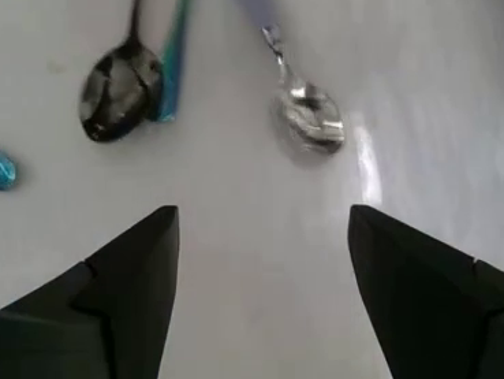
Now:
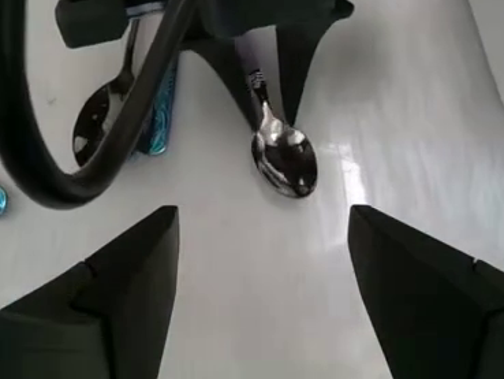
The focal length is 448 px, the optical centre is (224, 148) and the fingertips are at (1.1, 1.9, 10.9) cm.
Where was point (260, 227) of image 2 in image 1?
[280, 193]
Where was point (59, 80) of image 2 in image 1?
[62, 46]
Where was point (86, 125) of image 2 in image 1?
[93, 91]
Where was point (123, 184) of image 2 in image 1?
[134, 152]
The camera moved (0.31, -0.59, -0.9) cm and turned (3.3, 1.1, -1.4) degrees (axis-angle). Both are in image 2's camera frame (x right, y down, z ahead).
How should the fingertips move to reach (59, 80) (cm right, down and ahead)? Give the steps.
Match in image 1: (62, 46)
Lens distortion: small
Corrected for the turn = (62, 46) rotated by (-3.3, -1.1, 1.4) degrees = (56, 68)
Shift in y = 68 - 80 = -12 px
Pixels from centre = 68 - 148 = -80 px
Depth = (focal length * move down - pixels from centre * move ahead) / shift = (448 * (-0.59) - (-80) * (-0.9)) / (-12) = (-264.32 - 72) / (-12) = -336.32 / (-12) = 28.0 cm
Right of the camera = (x - centre x) * depth / focal length = (59 - 224) * 28.0 / 448 = -10.3 cm
Down from the camera = (y - centre y) * depth / focal length = (80 - 148) * 28.0 / 448 = -4.2 cm
Offset = (right, down, depth) - fingertips = (-10.3, -4.2, 28.0) - (1.1, 1.9, 10.9) = (-11.4, -6.1, 17.1) cm
Is that point where the fingertips would close? no
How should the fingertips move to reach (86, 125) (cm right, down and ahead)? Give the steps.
Match in image 1: (93, 91)
Lens distortion: small, but the parallax is too slight for a reliable depth
Depth by eye ~ 26.5 cm
Right of the camera = (x - centre x) * depth / focal length = (86 - 224) * 26.5 / 448 = -8.2 cm
Down from the camera = (y - centre y) * depth / focal length = (125 - 148) * 26.5 / 448 = -1.4 cm
Offset = (right, down, depth) - fingertips = (-8.2, -1.4, 26.5) - (1.1, 1.9, 10.9) = (-9.3, -3.3, 15.6) cm
Is that point where the fingertips would close? no
